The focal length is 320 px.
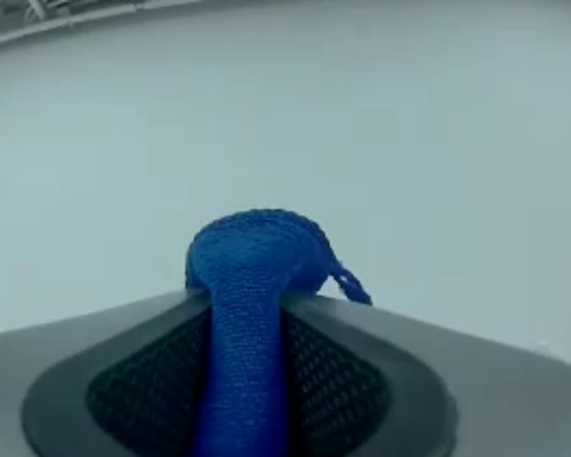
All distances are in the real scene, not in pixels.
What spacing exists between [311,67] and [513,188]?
2.997ft

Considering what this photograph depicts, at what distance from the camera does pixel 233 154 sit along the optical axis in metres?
1.11

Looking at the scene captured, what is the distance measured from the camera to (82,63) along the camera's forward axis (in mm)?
1222

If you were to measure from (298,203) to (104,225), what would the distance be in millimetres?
665

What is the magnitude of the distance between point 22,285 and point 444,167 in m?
1.55

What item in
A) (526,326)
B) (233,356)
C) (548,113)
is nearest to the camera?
(233,356)

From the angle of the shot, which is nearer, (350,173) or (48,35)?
(350,173)

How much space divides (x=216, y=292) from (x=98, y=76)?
1.53 meters

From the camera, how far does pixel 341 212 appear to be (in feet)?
3.48

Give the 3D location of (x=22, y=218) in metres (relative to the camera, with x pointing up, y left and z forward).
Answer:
(-0.020, 0.987, 1.028)

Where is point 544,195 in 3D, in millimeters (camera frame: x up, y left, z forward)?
(69, -968, 1074)

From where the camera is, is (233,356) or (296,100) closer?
(233,356)

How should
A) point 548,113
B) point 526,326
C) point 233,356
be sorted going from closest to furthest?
point 233,356, point 526,326, point 548,113

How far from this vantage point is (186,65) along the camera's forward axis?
1218mm

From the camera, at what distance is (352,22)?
50.97 inches

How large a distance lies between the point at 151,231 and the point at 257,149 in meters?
0.46

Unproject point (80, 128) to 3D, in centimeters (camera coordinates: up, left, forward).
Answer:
(37.3, 84.1, 113.0)

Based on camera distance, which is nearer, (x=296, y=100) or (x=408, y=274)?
(x=408, y=274)

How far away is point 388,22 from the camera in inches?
51.15

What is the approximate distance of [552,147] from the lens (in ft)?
3.69

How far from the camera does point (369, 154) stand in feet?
3.66

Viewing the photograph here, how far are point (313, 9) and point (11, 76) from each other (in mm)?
1615

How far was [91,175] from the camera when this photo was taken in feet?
3.54
